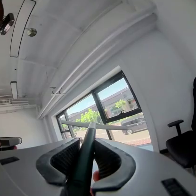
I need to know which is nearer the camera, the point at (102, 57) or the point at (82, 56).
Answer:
The point at (82, 56).
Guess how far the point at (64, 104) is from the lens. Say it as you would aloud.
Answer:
Two hundred twenty-six centimetres.
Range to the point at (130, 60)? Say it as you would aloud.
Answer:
One hundred eighteen centimetres.
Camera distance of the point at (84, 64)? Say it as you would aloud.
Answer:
One hundred thirty-one centimetres.
